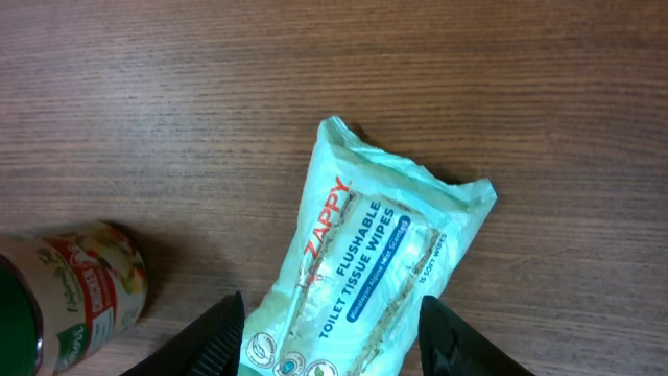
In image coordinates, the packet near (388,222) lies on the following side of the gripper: right.
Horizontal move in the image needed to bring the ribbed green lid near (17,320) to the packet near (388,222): right.
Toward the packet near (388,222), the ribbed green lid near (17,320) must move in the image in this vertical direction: up.
